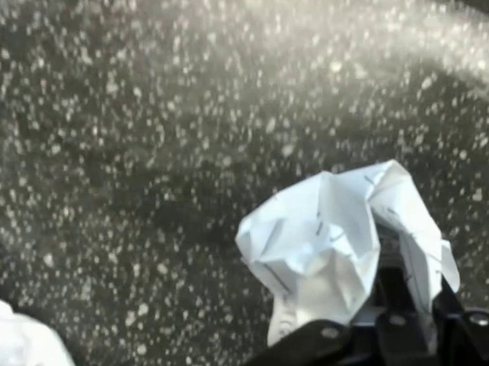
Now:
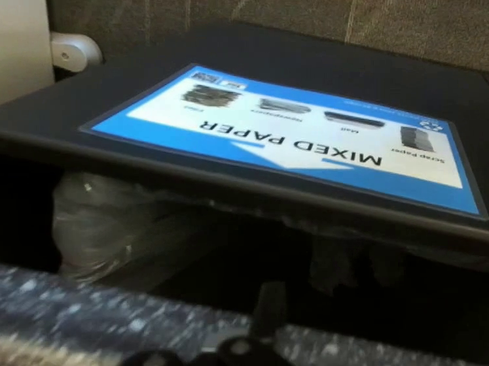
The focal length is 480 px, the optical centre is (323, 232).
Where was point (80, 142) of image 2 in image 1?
out of view
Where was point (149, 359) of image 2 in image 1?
on the gripper
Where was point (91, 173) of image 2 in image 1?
out of view
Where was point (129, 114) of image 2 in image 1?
out of view
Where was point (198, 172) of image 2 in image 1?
out of view
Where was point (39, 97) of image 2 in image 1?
out of view
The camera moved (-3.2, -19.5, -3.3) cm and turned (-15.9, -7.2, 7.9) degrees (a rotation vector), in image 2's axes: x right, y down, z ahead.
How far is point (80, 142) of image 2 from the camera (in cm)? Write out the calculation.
Same point in image 1: out of view, so can't triangulate
Estimated depth ≈ 32.4 cm
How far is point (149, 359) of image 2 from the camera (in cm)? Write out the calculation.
Same point in image 1: it moves with the camera, so can't triangulate
Estimated depth ≈ 10.6 cm
